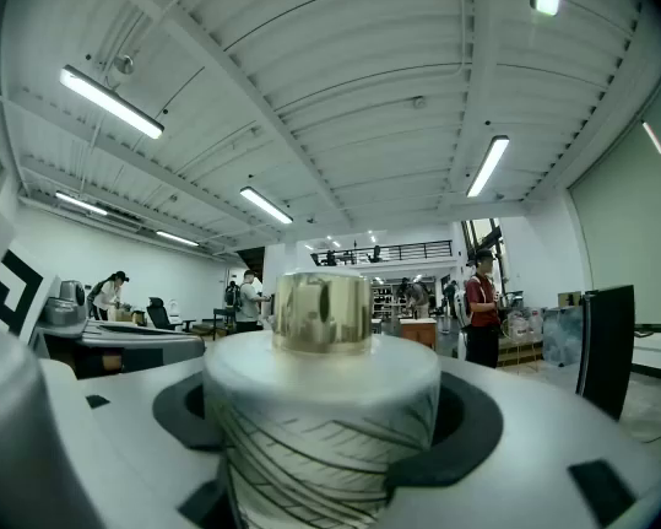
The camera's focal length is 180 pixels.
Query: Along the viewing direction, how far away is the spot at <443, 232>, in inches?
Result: 228.9
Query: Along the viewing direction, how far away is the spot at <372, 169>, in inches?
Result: 94.1
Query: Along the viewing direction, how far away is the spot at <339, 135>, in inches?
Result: 70.4
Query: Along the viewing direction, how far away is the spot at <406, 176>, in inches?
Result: 97.9
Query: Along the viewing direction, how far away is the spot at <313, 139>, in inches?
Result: 72.2
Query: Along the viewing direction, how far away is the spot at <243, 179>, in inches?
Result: 96.1
